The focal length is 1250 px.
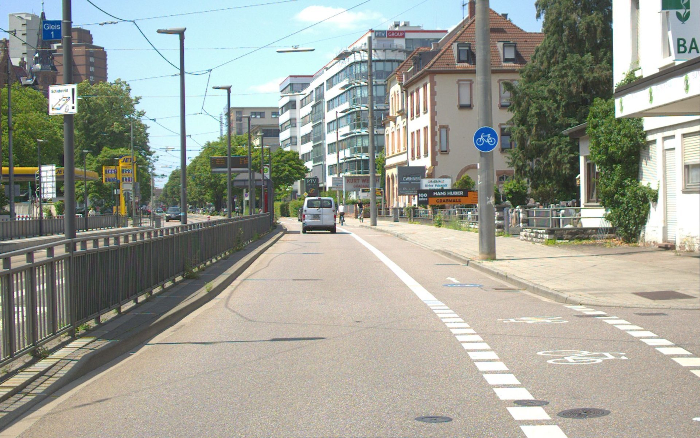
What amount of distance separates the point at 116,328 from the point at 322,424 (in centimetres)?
553

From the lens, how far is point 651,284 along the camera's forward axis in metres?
20.4

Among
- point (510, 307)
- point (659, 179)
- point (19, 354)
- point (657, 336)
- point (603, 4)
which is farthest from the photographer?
point (603, 4)

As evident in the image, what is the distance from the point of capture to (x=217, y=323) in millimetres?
15194

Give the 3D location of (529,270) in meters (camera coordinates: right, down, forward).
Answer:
(3.70, 1.13, 25.43)

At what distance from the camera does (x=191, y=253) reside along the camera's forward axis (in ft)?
71.0

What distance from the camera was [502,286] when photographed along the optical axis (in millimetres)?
22556

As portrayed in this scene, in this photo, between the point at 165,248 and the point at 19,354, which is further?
the point at 165,248

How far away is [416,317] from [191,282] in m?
6.21

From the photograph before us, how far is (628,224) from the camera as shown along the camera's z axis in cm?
3420

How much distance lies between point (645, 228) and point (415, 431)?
26.5 metres

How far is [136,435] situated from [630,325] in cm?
766

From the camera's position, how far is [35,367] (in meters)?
10.3

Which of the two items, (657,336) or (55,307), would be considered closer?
(55,307)

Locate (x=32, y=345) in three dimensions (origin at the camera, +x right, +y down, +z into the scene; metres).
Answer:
(-2.65, 1.09, 10.50)

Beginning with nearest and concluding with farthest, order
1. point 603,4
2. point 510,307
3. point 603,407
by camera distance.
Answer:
point 603,407 < point 510,307 < point 603,4

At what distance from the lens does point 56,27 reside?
42.2 ft

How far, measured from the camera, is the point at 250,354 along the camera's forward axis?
478 inches

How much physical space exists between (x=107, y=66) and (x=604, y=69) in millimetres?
44350

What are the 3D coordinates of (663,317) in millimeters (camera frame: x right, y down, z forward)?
(3827, 1234, 15122)

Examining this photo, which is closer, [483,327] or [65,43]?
[65,43]

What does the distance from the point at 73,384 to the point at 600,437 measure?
4.25 meters

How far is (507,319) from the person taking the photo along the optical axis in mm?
15161
